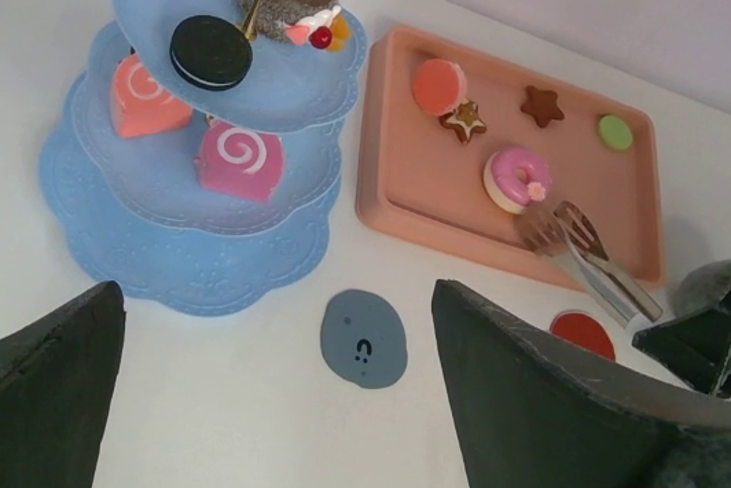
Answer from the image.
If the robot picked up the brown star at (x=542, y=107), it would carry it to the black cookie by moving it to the left in the frame.
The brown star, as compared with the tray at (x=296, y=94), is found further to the right in the image.
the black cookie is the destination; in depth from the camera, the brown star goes closer
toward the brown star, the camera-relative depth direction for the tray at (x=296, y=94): farther
